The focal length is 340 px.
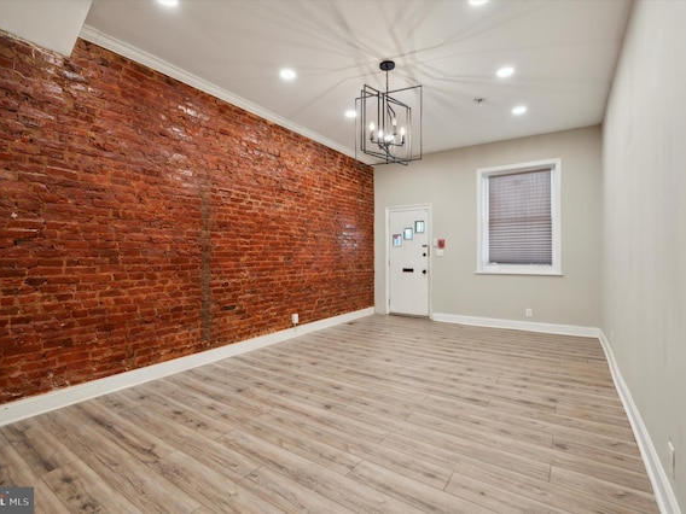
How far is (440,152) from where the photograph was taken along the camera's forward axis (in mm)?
6350

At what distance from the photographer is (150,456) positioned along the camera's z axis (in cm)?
207

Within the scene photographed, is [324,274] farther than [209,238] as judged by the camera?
Yes

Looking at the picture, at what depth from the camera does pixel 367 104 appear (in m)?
4.43

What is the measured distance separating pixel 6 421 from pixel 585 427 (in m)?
4.18

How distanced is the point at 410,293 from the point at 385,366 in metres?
3.06

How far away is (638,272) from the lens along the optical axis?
7.67ft

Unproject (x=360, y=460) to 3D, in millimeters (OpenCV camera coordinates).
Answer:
(105, 1238, 2062)

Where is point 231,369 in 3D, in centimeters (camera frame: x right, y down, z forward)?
(-122, 123, 367)

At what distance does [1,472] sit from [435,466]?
2493 millimetres

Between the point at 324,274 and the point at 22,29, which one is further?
the point at 324,274

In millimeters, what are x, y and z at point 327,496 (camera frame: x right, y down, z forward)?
(-80, 1245, 1757)

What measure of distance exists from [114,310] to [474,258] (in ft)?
17.4

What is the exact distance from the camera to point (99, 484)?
1.82 meters

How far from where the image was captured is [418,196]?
6579mm

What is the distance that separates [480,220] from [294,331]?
3695mm

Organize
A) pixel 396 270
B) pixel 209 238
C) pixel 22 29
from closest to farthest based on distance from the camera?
pixel 22 29 < pixel 209 238 < pixel 396 270

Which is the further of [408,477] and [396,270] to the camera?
[396,270]

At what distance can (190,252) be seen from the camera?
368cm

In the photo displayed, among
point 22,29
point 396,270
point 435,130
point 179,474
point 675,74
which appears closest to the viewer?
point 675,74

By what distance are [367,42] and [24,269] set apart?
134 inches

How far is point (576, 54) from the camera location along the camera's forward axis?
330 cm

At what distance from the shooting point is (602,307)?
4.92m
